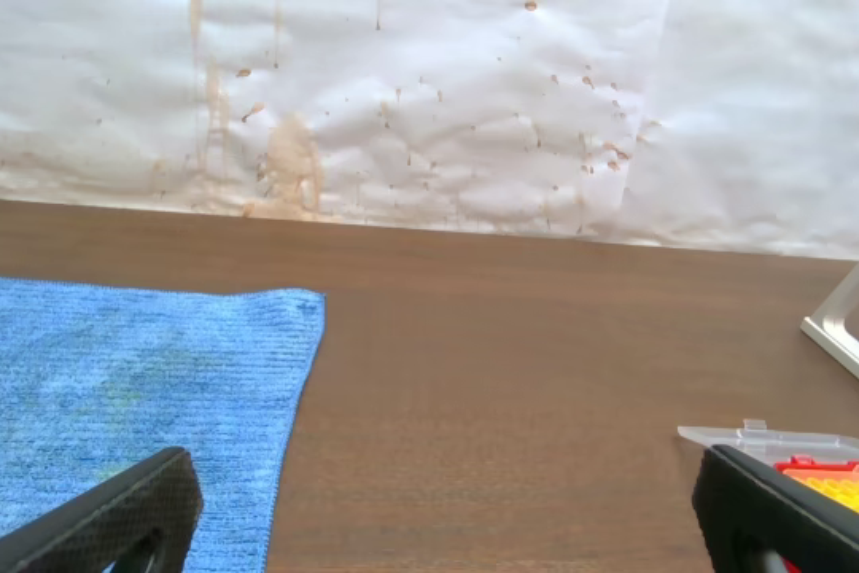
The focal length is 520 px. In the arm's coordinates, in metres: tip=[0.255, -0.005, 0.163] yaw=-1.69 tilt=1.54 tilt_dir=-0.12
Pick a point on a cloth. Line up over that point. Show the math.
Cloth: pixel (97, 374)
Spot straight below the gripper: below the picture
Offset right in the picture ≈ -0.221 m
Offset up in the picture ≈ 0.189 m
Picture right, in the arm's axes = (cos(yaw), sin(yaw)) = (cos(-1.69), sin(-1.69)) = (-0.119, -0.993)
Picture up, in the arm's axes = (-sin(yaw), cos(yaw)) = (0.993, -0.119)
Move = offset right * picture right + offset up * picture up = -0.221 * (-0.119, -0.993) + 0.189 * (0.993, -0.119) = (0.214, 0.197) m
Goal = tip + move = (0.255, -0.005) + (0.214, 0.197) = (0.469, 0.192) m
Distance to move = sqrt(0.214^2 + 0.197^2) = 0.291 m
Lined up before moving (within 0.02 m)? 0.291 >= 0.02, so no
